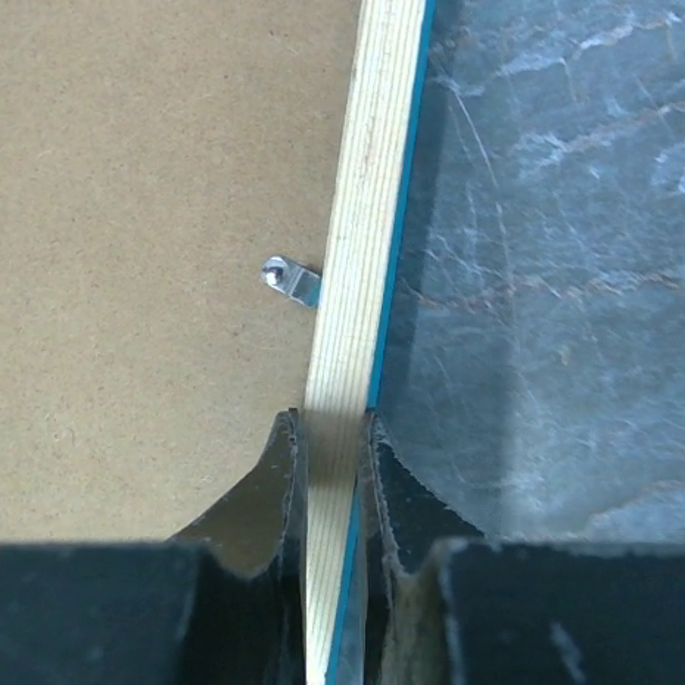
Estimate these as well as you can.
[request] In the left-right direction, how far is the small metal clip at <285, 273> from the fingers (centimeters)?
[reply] 1.3 to the left
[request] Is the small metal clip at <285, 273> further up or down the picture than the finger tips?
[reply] up
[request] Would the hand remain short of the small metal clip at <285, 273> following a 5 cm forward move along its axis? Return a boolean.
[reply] false
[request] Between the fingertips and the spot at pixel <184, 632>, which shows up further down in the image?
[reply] the spot at pixel <184, 632>
